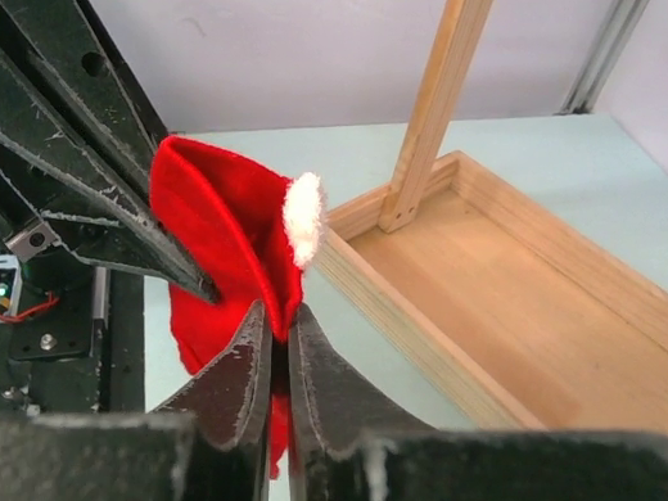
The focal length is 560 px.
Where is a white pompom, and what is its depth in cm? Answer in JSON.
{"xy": [306, 197], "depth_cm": 13.5}
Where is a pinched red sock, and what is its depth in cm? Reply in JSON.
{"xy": [242, 213], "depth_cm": 14.6}
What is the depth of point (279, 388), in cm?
12.7
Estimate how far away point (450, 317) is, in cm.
55.9
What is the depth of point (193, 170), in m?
0.14
